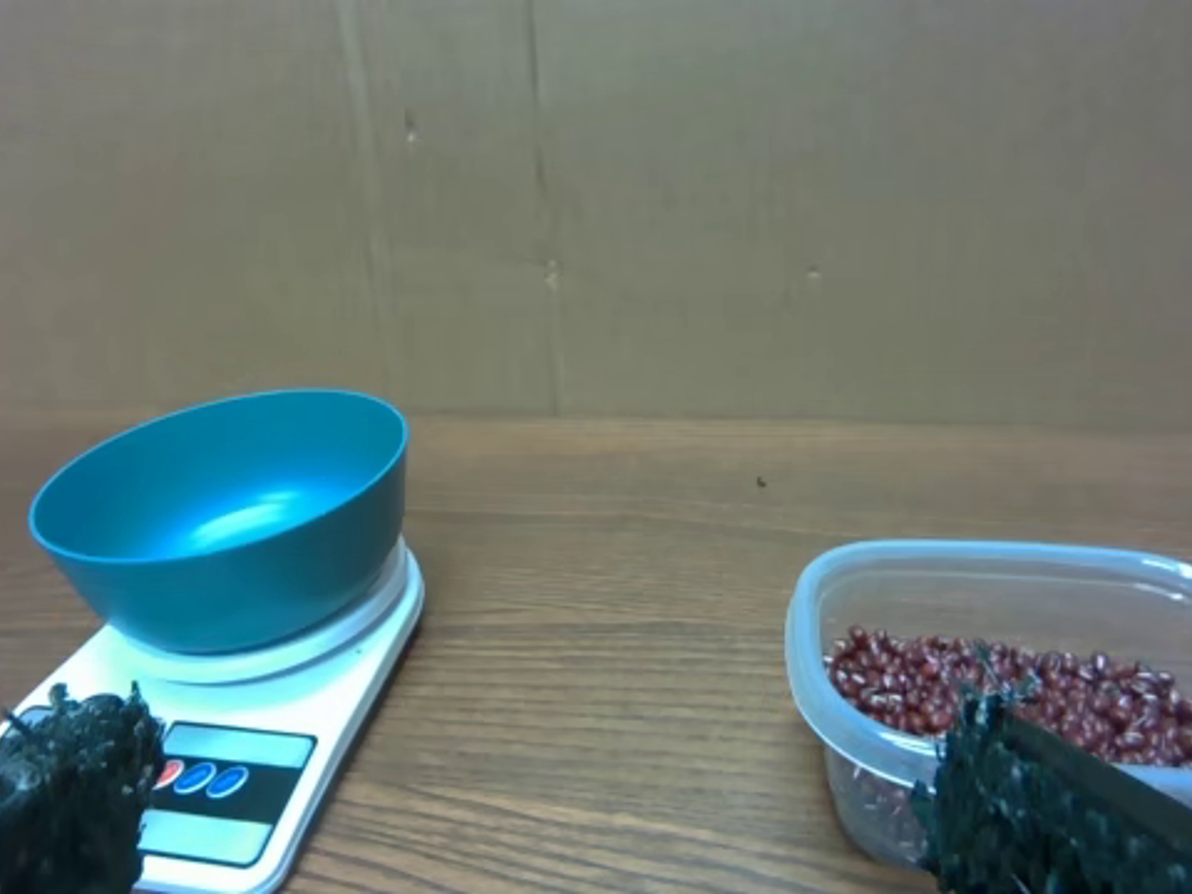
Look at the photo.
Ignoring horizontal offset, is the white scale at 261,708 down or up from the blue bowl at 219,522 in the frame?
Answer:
down
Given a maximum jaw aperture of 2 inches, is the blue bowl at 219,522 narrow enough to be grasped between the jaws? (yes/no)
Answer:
no
